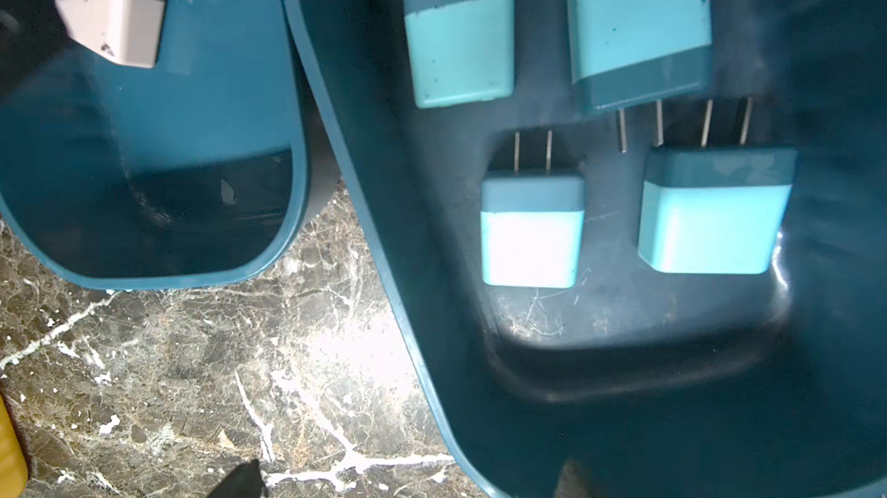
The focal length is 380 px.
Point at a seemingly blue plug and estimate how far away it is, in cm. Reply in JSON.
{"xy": [532, 201], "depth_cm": 15.9}
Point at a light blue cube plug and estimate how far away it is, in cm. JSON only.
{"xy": [638, 3], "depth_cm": 13.2}
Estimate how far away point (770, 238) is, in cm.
14.4
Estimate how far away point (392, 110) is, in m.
0.182
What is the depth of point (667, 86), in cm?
13.7
